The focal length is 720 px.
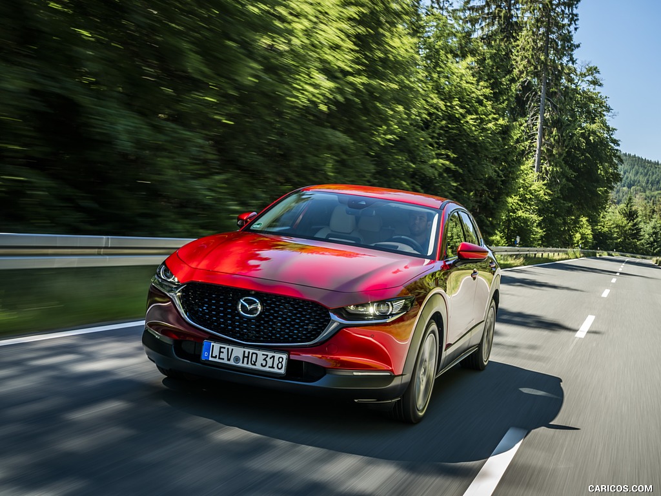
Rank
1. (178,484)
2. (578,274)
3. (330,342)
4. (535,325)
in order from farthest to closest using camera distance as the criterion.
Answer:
(578,274), (535,325), (330,342), (178,484)

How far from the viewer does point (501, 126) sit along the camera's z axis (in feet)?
84.0

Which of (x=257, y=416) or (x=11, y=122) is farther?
(x=11, y=122)

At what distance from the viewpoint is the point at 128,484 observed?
3166 mm

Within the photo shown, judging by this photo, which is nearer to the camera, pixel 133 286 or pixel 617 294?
pixel 133 286

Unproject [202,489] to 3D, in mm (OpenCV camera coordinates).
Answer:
(-574, 1079, 3234)

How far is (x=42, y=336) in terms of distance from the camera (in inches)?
229

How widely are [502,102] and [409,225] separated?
24.2m

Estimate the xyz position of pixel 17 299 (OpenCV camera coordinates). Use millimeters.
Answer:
(-3016, 494, 6953)

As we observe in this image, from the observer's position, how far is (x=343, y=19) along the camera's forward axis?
14258 mm

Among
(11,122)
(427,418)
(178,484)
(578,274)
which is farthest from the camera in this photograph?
(578,274)

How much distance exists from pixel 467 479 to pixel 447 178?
65.0ft

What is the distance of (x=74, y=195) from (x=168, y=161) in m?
1.38

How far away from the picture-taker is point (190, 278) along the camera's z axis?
435 centimetres

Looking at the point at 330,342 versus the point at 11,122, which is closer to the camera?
the point at 330,342

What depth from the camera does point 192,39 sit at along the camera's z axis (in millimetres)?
9742

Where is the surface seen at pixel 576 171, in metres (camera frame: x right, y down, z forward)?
(17.70, -5.50, 51.94)

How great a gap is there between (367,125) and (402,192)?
9832 mm

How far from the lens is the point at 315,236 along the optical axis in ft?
18.0

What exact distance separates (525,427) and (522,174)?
85.0ft

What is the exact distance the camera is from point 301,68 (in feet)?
41.9

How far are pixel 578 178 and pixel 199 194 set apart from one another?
45.9 m

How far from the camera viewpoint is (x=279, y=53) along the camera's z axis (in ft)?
39.0
